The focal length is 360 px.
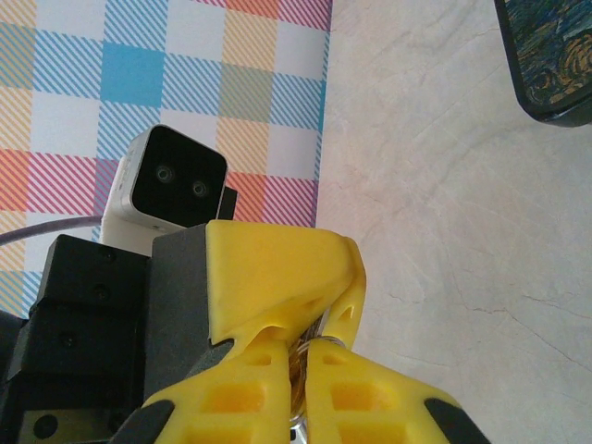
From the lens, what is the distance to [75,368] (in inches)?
4.26

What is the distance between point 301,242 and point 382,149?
327 millimetres

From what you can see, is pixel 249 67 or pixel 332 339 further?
pixel 249 67

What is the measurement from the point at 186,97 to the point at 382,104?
32.8 centimetres

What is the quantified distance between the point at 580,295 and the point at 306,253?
0.588ft

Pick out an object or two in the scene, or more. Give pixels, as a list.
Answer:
- padlock (302, 363)

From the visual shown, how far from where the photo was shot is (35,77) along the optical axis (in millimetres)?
518

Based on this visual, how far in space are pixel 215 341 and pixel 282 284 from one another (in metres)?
0.020

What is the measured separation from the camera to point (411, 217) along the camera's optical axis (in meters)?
0.338

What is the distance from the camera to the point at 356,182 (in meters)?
0.453

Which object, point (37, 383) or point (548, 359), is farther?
point (548, 359)

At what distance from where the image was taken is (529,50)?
12.9 cm

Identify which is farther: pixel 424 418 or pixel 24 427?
pixel 24 427

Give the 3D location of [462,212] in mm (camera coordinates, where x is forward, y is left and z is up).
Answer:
(275, -129, 8)

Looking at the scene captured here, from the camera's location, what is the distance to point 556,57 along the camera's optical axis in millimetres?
120

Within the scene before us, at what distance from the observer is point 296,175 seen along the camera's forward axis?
0.634 metres

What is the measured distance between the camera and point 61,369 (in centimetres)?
10.6

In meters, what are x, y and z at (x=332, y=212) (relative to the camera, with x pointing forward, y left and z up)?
(0.521, -0.058, 0.016)
